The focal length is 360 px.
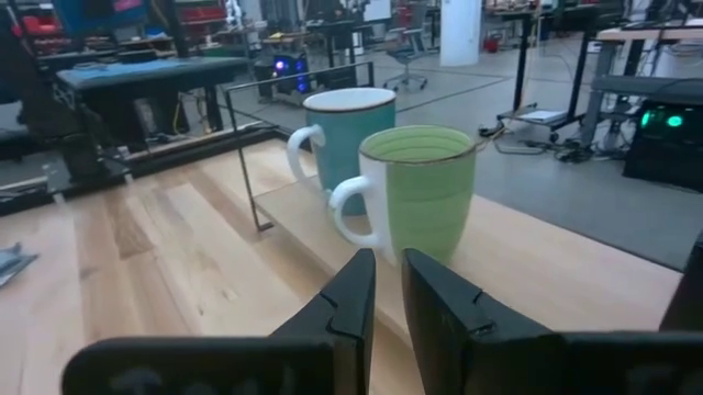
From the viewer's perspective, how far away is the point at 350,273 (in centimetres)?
8.4

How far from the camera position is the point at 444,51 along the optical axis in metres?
4.759

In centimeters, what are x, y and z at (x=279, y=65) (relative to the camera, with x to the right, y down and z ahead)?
(-94.1, -171.8, 459.0)

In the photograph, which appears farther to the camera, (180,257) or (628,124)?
(628,124)

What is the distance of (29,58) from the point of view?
1.610ft

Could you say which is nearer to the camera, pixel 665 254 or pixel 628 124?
pixel 665 254

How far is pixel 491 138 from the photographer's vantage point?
9.149 feet

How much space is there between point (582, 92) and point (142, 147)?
11.190 ft

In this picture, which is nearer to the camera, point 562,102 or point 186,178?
point 186,178

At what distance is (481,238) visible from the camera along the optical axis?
0.324 metres

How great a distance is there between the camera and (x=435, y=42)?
15.609 feet

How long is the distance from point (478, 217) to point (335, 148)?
158mm

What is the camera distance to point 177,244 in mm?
437

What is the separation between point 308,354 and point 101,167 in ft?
2.503

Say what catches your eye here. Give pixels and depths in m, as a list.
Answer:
- light-wood shelf (549,269): 0.278 m

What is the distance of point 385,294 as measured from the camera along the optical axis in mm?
266

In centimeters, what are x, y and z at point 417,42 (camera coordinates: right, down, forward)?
(85.6, -205.2, 467.0)

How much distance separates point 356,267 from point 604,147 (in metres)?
3.059
